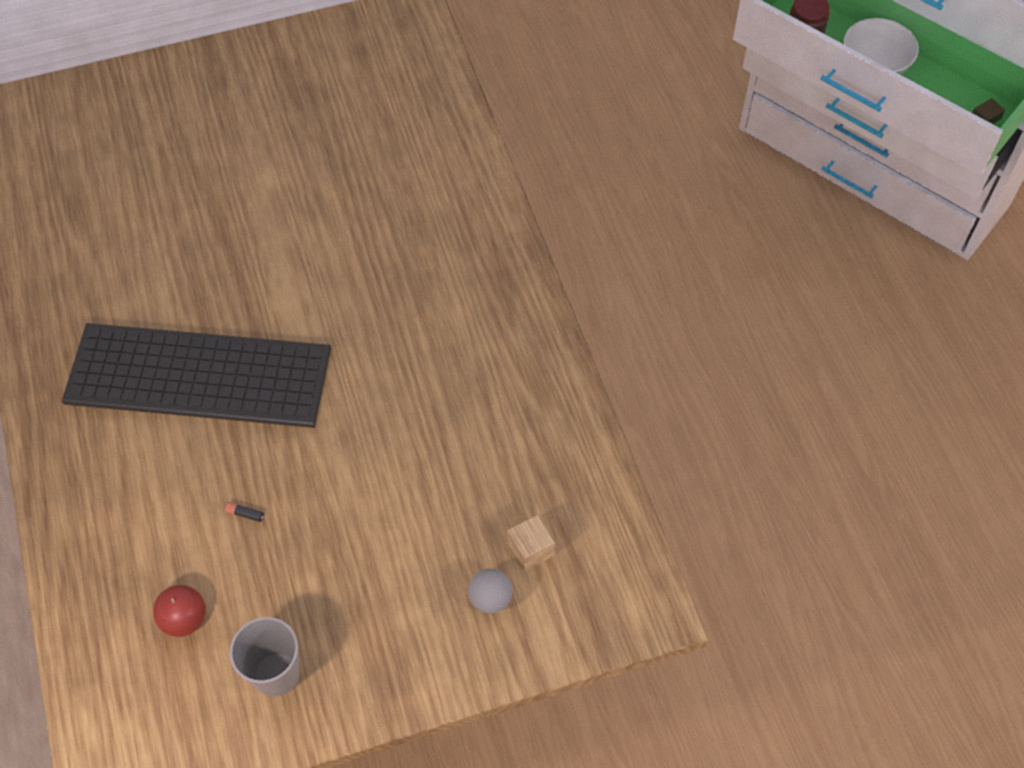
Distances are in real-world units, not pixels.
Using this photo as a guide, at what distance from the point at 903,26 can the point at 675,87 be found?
0.698 m

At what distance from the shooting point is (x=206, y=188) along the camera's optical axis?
6.781ft

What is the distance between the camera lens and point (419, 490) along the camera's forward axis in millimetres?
1808

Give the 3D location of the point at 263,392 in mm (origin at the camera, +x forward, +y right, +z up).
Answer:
(1866, -347, -12)

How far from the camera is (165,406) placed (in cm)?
186.0

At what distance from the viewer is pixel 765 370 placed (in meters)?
2.842

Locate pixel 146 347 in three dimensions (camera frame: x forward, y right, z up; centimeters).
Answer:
(190.4, -52.0, 5.2)

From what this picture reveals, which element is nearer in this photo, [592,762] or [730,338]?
[592,762]

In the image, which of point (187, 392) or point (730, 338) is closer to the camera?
point (187, 392)

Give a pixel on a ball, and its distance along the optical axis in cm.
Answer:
(490, 590), 167.8 cm

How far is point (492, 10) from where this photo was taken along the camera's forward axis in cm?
337.1

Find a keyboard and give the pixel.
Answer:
(198, 375)

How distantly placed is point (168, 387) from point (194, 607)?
34.9 centimetres

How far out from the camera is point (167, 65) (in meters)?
2.194

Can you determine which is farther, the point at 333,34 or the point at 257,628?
the point at 333,34

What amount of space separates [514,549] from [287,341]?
1.500ft

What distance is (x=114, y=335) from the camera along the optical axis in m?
1.915

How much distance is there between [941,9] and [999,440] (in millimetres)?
880

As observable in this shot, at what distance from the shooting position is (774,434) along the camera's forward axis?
2.766m
